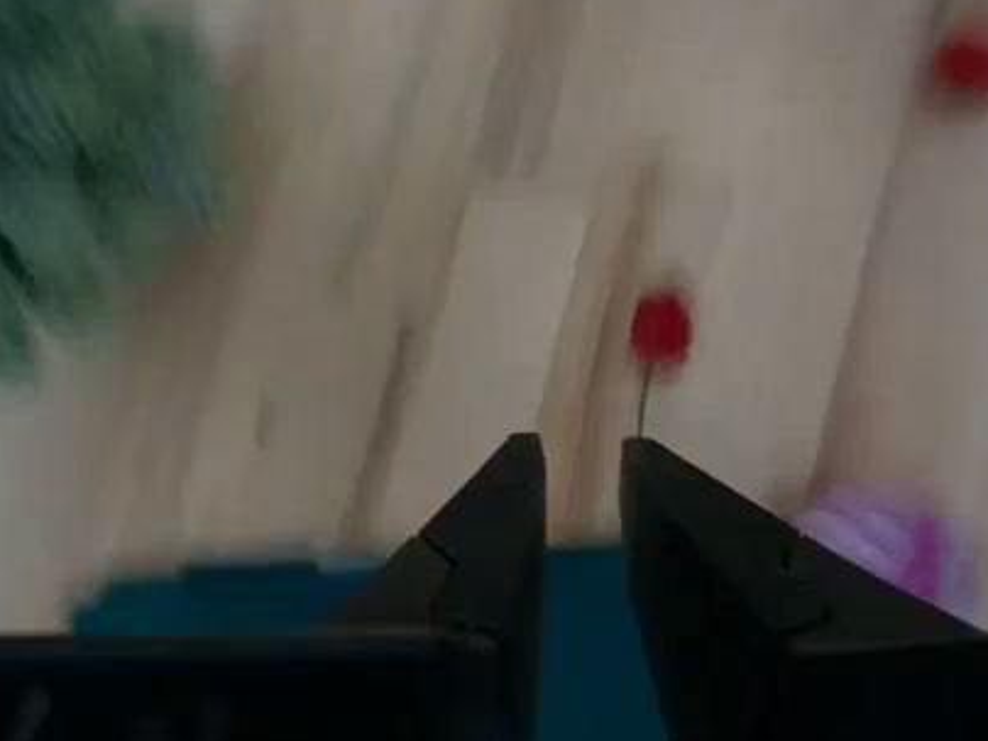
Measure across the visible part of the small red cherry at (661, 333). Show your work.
Real span ≈ 2.5 cm
Opposite edges: (661, 292), (661, 365)
Apparent span = 365 - 292 = 73 px
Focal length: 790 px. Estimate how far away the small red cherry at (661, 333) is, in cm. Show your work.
Depth = focal length * real span / apparent span = 790 * 2.5 / 73 = 27.1 cm
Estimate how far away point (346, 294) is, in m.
0.28
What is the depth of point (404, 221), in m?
0.28
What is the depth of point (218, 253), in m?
0.28
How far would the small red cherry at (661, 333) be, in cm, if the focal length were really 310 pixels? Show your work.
Depth = focal length * real span / apparent span = 310 * 2.5 / 73 = 10.6 cm
